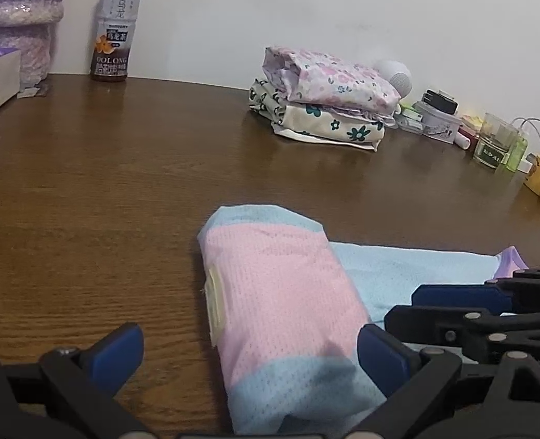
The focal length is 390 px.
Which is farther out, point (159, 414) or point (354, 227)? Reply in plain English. My answer is point (354, 227).
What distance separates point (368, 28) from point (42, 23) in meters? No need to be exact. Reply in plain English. approx 0.59 m
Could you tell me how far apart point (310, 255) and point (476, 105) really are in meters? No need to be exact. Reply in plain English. It's about 0.89 m.
